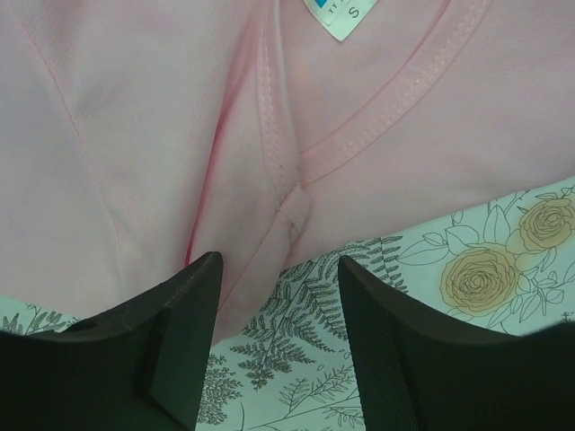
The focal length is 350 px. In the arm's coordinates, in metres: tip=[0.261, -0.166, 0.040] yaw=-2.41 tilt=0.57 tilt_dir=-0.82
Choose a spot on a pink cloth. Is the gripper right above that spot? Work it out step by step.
Pink cloth: at (218, 123)
Where the gripper would land: (277, 249)
Offset right in the image ≈ -0.026 m
Offset up in the image ≈ 0.055 m
Image right, in the arm's axes = (cos(yaw), sin(yaw)) = (cos(-2.41), sin(-2.41)) = (-0.744, -0.668)
Image up, in the arm's axes = (-sin(yaw), cos(yaw)) = (0.668, -0.744)
Move = offset right × image right + offset up × image up = -0.026 × (-0.744, -0.668) + 0.055 × (0.668, -0.744) = (0.056, -0.024) m
Goal = tip + move = (0.261, -0.166) + (0.056, -0.024) = (0.317, -0.190) m
Distance to move = √(0.056² + (-0.024)²) = 0.061 m
Lined up (within 0.02 m)? 0.061 ≥ 0.02, so no
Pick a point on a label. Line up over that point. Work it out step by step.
Label: at (340, 17)
Where the gripper would land: (277, 249)
Offset right in the image ≈ 0.025 m
Offset up in the image ≈ 0.097 m
Image right, in the arm's axes = (cos(yaw), sin(yaw)) = (cos(-2.41), sin(-2.41)) = (-0.744, -0.668)
Image up, in the arm's axes = (-sin(yaw), cos(yaw)) = (0.668, -0.744)
Move = offset right × image right + offset up × image up = 0.025 × (-0.744, -0.668) + 0.097 × (0.668, -0.744) = (0.046, -0.089) m
Goal = tip + move = (0.261, -0.166) + (0.046, -0.089) = (0.307, -0.255) m
Distance to move = √(0.046² + (-0.089)²) = 0.100 m
Lined up to begin with (within 0.02 m)? 0.100 ≥ 0.02, so no
